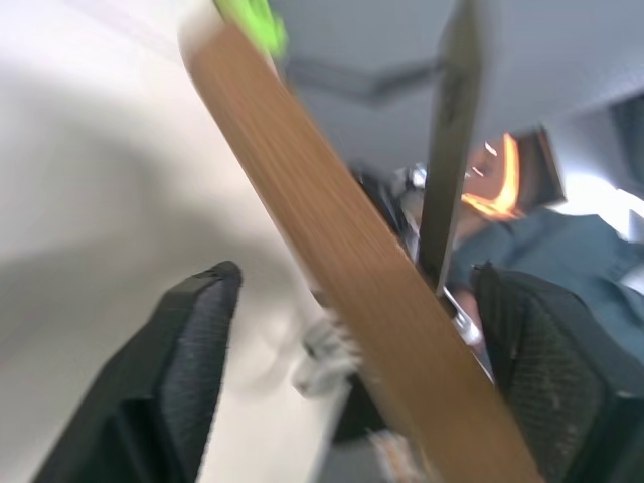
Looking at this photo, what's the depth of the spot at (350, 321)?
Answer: around 9.3 centimetres
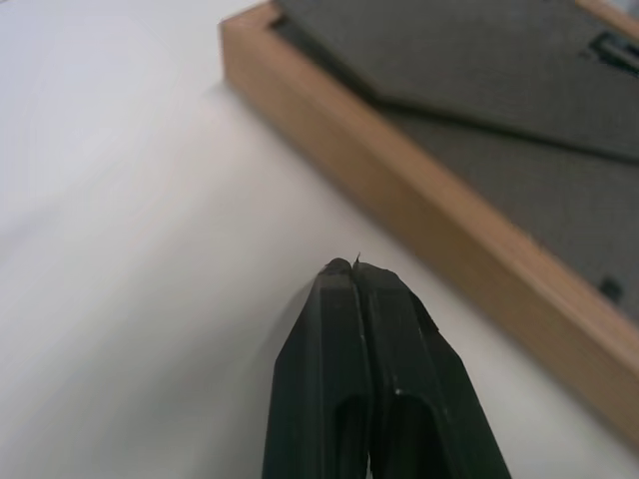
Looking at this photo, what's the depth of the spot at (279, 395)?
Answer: around 6.3 centimetres
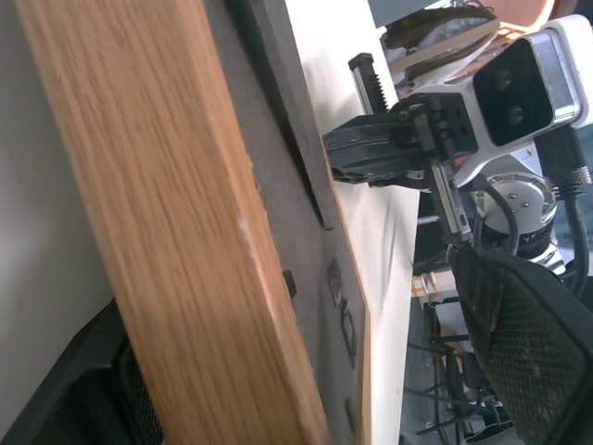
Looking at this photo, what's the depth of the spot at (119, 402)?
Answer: around 6.1 centimetres
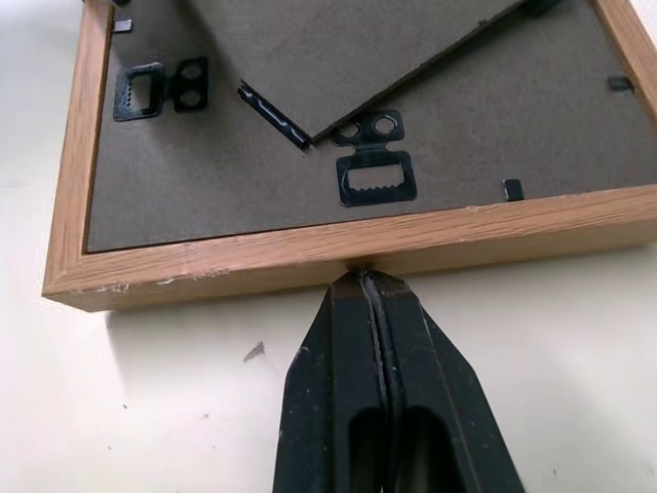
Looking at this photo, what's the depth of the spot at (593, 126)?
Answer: around 10.7 centimetres
